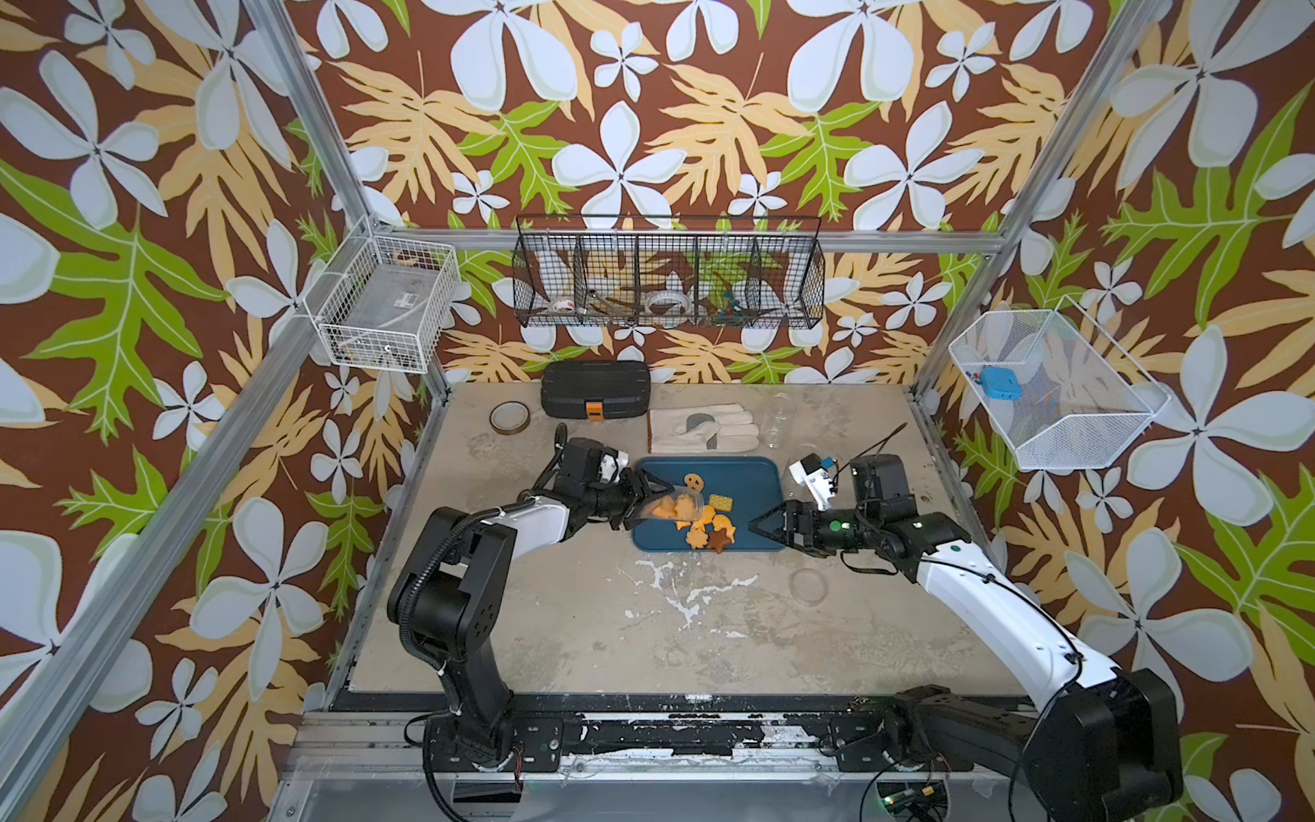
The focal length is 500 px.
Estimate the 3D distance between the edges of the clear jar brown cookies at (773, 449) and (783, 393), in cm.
14.1
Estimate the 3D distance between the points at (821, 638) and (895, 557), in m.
0.343
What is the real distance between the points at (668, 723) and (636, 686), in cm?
7.2
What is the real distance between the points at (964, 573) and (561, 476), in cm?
54.0
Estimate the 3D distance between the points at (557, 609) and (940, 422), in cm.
98.1
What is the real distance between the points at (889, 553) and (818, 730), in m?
0.361
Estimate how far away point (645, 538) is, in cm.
97.0
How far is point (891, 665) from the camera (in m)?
0.836
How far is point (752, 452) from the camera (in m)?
1.110
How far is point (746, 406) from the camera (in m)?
1.196
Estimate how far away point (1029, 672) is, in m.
0.456
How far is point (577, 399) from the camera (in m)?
1.132
